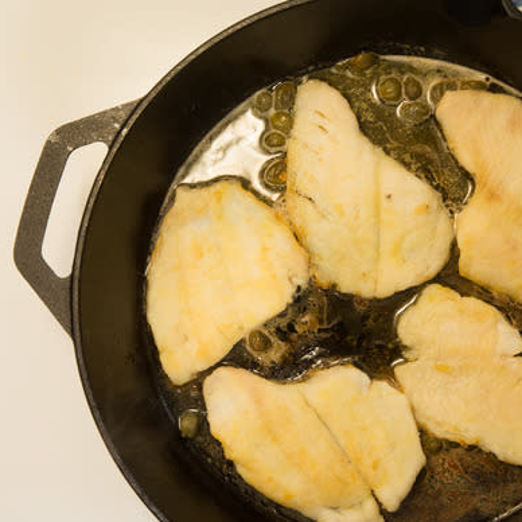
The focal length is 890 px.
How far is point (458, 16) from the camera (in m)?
0.43
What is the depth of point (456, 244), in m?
0.45
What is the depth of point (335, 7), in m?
0.43
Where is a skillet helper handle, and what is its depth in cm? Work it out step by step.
Location: (46, 201)
Edges: (35, 292), (81, 120)
Apparent size = √((81 - 35)² + (292 - 120)²) = 178 px
Physical size ≈ 8.4 cm
Depth = focal length · physical size / apparent size = 890 · 8.4 / 178 = 42.0 cm
